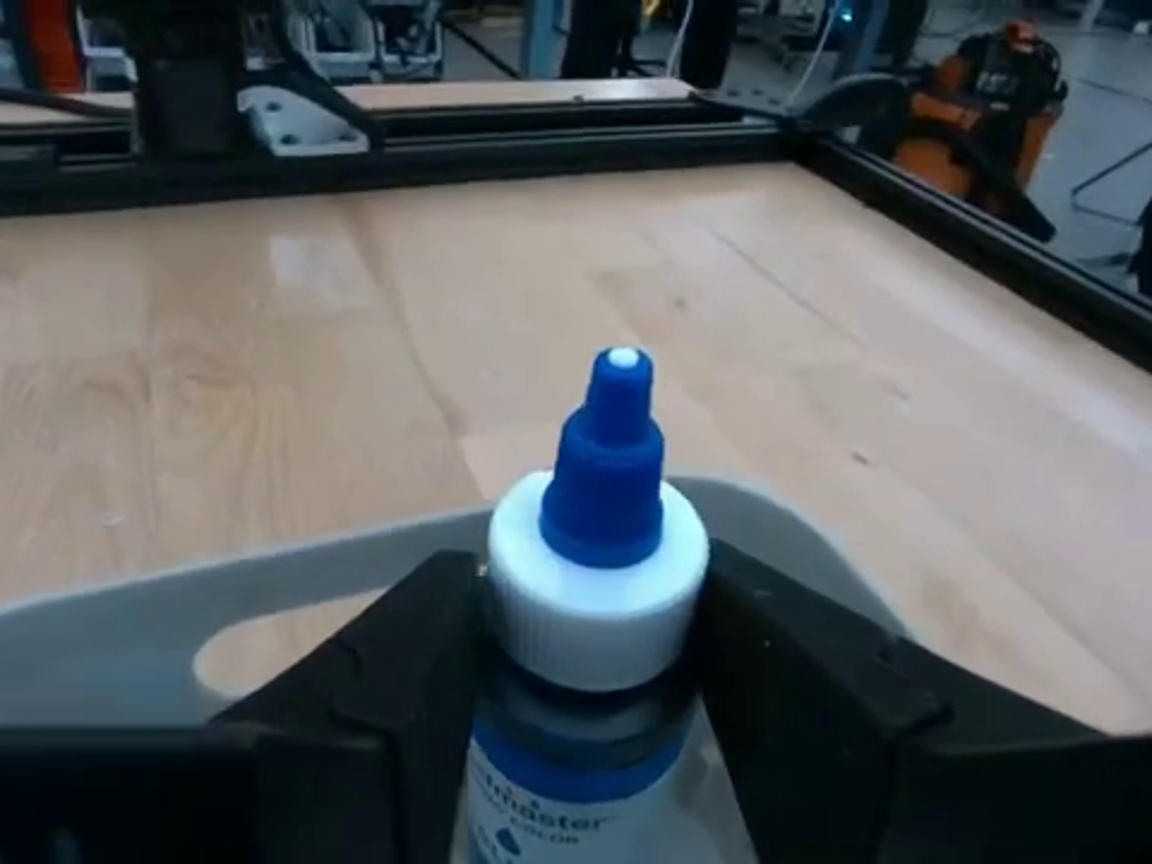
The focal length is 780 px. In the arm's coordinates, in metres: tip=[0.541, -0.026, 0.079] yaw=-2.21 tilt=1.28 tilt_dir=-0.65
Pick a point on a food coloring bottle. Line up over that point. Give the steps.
Food coloring bottle: at (596, 519)
Going straight down, the gripper lands at: (584, 568)
Error right in the image ~ -0.001 m
Error up in the image ~ -0.010 m (as if seen from straight overhead; perspective puts the point's pixel above the landing spot)
Image right, in the arm's axes = (cos(yaw), sin(yaw)) = (cos(-2.21), sin(-2.21)) = (-0.597, -0.803)
Image up, in the arm's axes = (-sin(yaw), cos(yaw)) = (0.803, -0.597)
Move = error right * image right + error up * image up = -0.001 * (-0.597, -0.803) + (-0.010) * (0.803, -0.597) = (-0.007, 0.007) m
Target = tip + move = (0.541, -0.026) + (-0.007, 0.007) = (0.534, -0.019) m
Distance to move = sqrt((-0.007)**2 + 0.007**2) = 0.010 m
Lined up already (within 0.02 m)? 0.010 < 0.02, so yes
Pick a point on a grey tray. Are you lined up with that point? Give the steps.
Grey tray: at (99, 610)
Going straight down, the gripper lands at: (584, 568)
Error right in the image ~ -0.068 m
Error up in the image ~ -0.004 m
Image right, in the arm's axes = (cos(yaw), sin(yaw)) = (cos(-2.21), sin(-2.21)) = (-0.597, -0.803)
Image up, in the arm's axes = (-sin(yaw), cos(yaw)) = (0.803, -0.597)
Move = error right * image right + error up * image up = -0.068 * (-0.597, -0.803) + (-0.004) * (0.803, -0.597) = (0.037, 0.057) m
Target = tip + move = (0.541, -0.026) + (0.037, 0.057) = (0.578, 0.031) m
Distance to move = sqrt(0.037**2 + 0.057**2) = 0.068 m
Lined up (within 0.02 m)? 0.068 >= 0.02, so no
